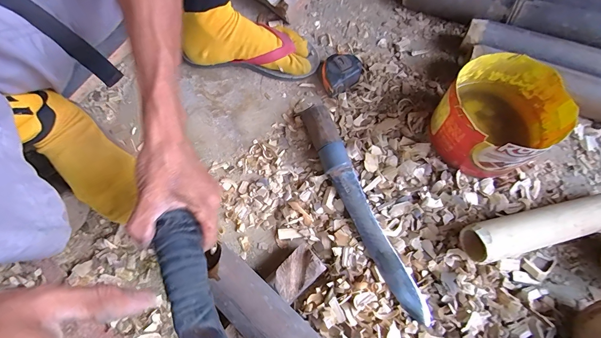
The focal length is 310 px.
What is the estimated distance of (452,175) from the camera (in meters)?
0.45

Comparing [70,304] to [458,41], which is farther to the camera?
[458,41]

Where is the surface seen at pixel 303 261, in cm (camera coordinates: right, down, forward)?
(0.4, 11.9, 40.2)

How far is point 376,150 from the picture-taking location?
47.5 centimetres

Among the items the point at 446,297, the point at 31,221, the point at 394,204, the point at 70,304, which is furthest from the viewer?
the point at 394,204

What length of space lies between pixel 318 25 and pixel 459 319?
0.52 metres

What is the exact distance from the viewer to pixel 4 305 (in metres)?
0.15

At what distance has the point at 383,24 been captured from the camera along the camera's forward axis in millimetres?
575

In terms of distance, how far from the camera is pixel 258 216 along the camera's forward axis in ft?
1.48

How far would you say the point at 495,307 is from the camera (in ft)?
1.28

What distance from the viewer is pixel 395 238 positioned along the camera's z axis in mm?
424

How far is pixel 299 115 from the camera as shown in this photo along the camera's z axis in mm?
497

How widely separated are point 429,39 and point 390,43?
71 mm

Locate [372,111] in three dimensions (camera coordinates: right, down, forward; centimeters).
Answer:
(11.6, -9.2, 50.3)

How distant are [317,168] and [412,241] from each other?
169 mm

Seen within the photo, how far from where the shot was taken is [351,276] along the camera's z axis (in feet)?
1.32

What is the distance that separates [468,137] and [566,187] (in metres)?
0.18

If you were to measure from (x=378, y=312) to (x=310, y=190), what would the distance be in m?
0.18

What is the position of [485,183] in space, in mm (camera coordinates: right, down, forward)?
(264, 20, 446)

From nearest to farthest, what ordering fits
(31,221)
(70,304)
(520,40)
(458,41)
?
(70,304) < (31,221) < (520,40) < (458,41)

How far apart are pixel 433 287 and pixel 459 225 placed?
0.304 ft

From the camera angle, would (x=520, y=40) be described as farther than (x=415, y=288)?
Yes

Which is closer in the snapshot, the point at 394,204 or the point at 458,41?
the point at 394,204
